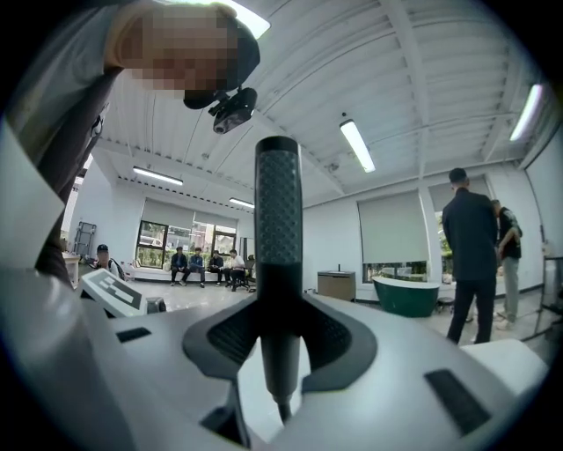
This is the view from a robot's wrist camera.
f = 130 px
Operator: If you measured from the camera, would the spot at pixel 381,143 or the spot at pixel 360,121 be closer?
Robot: Going with the spot at pixel 360,121.
Operator: Is the spot at pixel 240,294 less than 6 m out from the lens?
Robot: Yes
Operator: Measure the straight-line distance from the spot at pixel 381,143 to the spot at pixel 352,220. A rough figure will do.
Robot: Estimated: 1.9 m.
Operator: Pick the farther one: the spot at pixel 361,174 or the spot at pixel 352,220.
Robot: The spot at pixel 352,220 is further.
